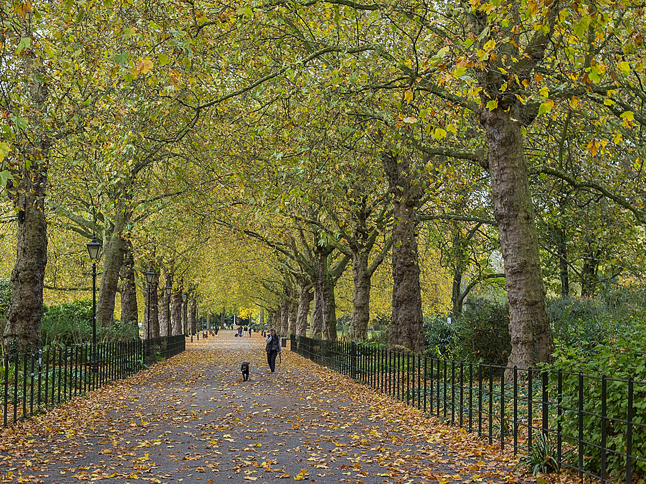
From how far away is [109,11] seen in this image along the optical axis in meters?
12.1

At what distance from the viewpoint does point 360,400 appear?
19991 mm

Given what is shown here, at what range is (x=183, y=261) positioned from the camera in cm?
5148

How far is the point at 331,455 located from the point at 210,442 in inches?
78.4

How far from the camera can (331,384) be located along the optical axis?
25.0 m

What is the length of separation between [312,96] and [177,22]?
661 centimetres

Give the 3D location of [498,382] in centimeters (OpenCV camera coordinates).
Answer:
(390, 315, 2132)

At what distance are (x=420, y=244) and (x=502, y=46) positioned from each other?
31.0 metres

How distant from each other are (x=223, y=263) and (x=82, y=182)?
31.5 metres

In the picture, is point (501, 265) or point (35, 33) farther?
point (501, 265)

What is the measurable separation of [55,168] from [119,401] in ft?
21.5

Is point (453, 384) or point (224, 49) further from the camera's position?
point (224, 49)

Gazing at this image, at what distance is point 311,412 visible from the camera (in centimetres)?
1734

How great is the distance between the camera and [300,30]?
19.1m

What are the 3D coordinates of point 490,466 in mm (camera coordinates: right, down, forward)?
(1898, 2576, 10853)

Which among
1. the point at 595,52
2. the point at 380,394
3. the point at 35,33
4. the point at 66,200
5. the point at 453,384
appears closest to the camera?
the point at 35,33

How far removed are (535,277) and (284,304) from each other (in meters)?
61.8

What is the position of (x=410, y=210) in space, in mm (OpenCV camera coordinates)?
(2258, -802, 24985)

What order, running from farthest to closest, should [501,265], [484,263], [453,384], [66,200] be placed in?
[501,265], [484,263], [66,200], [453,384]

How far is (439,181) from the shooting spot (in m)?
23.6

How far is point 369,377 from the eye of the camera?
24.0 metres

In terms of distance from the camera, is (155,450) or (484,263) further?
(484,263)

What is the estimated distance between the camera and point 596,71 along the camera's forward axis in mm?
8125
